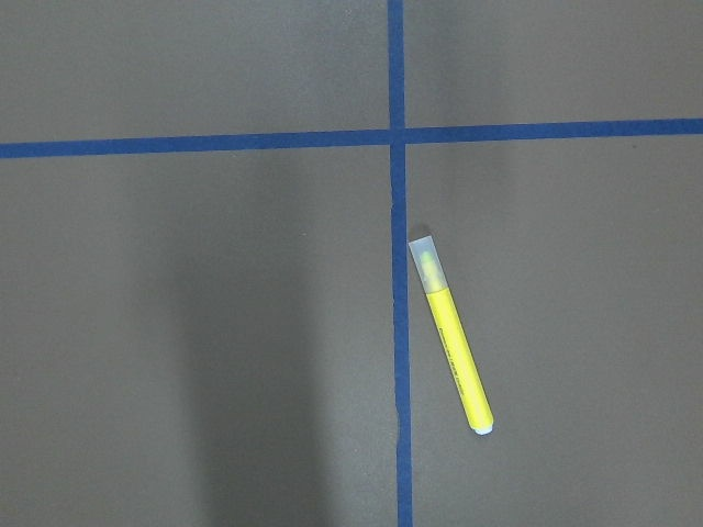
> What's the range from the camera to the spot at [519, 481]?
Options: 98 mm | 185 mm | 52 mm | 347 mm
347 mm
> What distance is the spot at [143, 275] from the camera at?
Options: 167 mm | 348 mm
348 mm
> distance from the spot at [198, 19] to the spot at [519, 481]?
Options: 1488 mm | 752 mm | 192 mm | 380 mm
380 mm
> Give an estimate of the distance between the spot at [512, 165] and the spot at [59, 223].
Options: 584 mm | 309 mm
309 mm
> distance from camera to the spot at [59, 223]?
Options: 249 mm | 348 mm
348 mm
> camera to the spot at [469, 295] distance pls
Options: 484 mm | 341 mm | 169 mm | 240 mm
341 mm
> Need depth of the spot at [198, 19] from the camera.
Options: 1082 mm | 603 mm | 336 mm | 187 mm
336 mm
